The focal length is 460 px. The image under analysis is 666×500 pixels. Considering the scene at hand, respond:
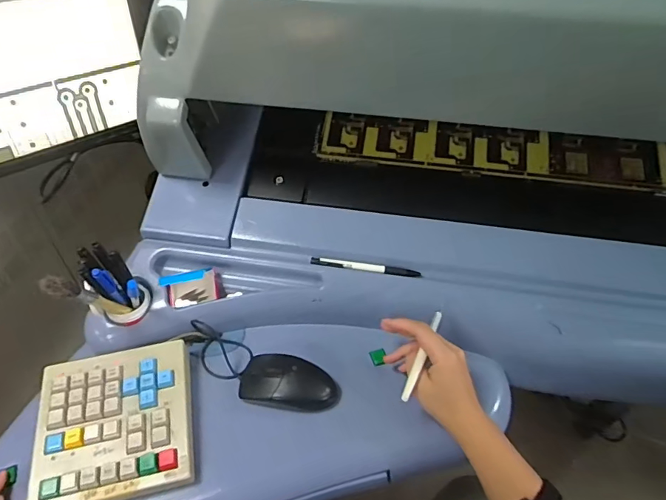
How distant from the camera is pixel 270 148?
0.653 metres

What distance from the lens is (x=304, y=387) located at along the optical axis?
1.727 ft

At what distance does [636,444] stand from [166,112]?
1373 mm

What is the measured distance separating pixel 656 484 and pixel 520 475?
3.531 ft

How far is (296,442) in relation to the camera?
0.557 metres

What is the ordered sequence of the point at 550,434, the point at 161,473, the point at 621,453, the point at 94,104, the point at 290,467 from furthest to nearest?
the point at 550,434 > the point at 621,453 > the point at 94,104 > the point at 290,467 > the point at 161,473

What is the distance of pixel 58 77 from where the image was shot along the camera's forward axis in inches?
23.14

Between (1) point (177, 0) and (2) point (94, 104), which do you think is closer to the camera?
(1) point (177, 0)

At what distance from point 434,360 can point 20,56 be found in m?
0.602

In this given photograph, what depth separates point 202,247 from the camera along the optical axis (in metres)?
0.603

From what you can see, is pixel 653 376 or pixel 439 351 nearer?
pixel 439 351

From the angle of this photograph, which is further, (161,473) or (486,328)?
(486,328)

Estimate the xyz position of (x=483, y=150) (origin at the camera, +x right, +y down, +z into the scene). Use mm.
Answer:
(203, -134, 627)

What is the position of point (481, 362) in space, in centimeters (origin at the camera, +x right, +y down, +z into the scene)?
(18.5, 14.0, 58.1)

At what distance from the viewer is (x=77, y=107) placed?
627 mm

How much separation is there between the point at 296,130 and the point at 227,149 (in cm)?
10.3

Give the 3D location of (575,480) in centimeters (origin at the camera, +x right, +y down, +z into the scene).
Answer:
(71.6, 68.1, 138.3)

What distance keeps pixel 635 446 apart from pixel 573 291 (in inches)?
36.99

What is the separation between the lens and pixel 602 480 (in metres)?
1.327

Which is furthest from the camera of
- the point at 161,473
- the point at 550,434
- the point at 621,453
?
the point at 550,434

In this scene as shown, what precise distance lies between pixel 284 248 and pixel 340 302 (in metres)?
0.101

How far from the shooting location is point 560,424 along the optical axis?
4.488 ft

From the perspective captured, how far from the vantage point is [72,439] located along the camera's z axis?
473 mm
